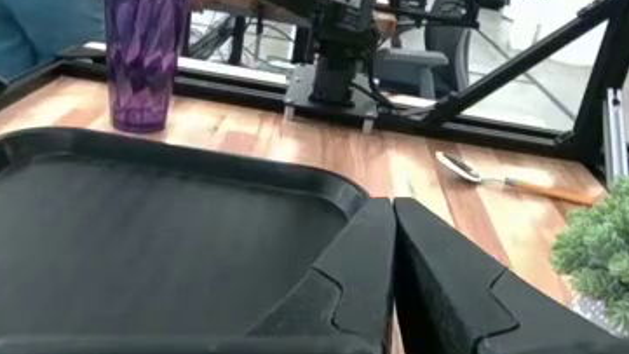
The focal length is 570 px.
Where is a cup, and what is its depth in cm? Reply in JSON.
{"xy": [145, 2], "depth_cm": 57.9}
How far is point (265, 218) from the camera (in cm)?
50.4
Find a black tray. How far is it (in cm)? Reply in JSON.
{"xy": [87, 234], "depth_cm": 43.5}
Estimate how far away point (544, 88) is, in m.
4.296
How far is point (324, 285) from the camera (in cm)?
7.0
